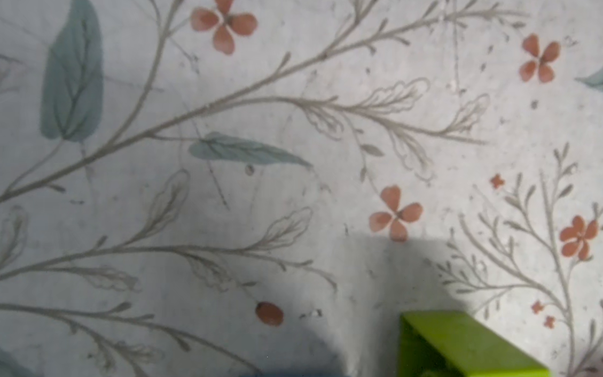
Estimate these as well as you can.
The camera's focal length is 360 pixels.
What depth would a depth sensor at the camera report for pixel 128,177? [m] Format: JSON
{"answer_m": 0.086}

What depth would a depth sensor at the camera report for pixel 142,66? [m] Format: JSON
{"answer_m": 0.085}

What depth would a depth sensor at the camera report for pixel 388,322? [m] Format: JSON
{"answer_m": 0.099}

